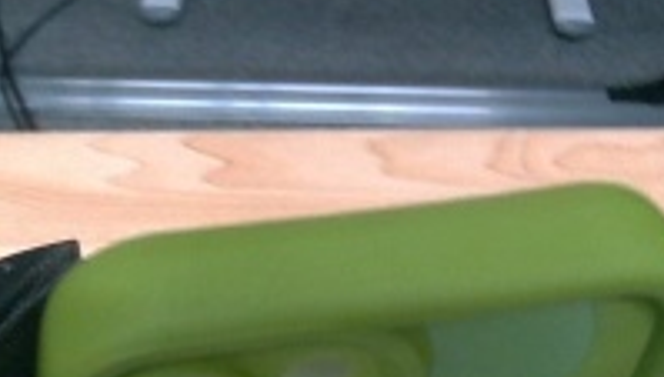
How far away from the viewer does point (x=25, y=91) sit? Reply in plain English. -> In camera coordinates, point (x=25, y=91) has a depth of 1.23 m.
I want to know how far point (x=221, y=21) is from the camera. Reply in plain English. -> Point (x=221, y=21) sits 1.35 m from the camera.
If you measured straight from point (x=85, y=125) to point (x=221, y=21) with a ruler, what would you get? Reply in plain English. -> Going straight from point (x=85, y=125) to point (x=221, y=21) covers 0.33 m.
need distance point (x=502, y=41) to point (x=25, y=91)
Reply in plain English. -> The segment joining point (x=502, y=41) and point (x=25, y=91) has a length of 0.84 m.
Quick check: how far is point (x=468, y=58) from point (x=238, y=41)? Reply in plain English. -> Going straight from point (x=468, y=58) to point (x=238, y=41) covers 0.41 m.
Is point (x=468, y=58) more in the foreground than point (x=512, y=328)? -> No.
What's the range from the camera to point (x=238, y=41)? Reply in plain English. -> The picture puts point (x=238, y=41) at a depth of 1.32 m.
